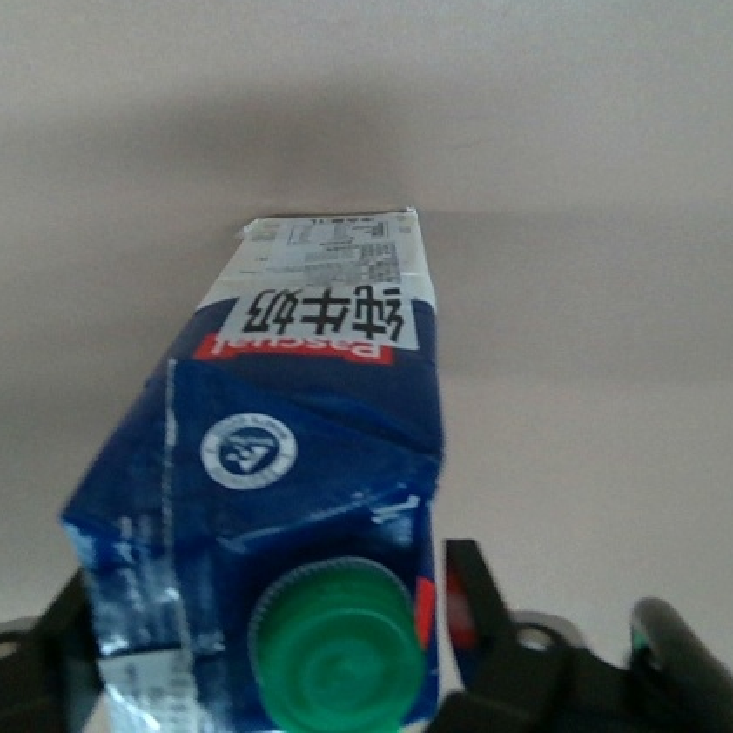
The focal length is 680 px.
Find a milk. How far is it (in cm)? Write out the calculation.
Location: (284, 507)
Edge pixels: (89, 470), (439, 470)
Apparent span = 439 − 89 = 350 px
Physical span ≈ 6.5 cm
Depth = focal length × physical span / apparent span = 680 × 6.5 / 350 = 12.6 cm
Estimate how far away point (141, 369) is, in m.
0.33
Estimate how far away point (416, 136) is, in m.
0.28
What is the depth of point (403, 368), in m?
0.15
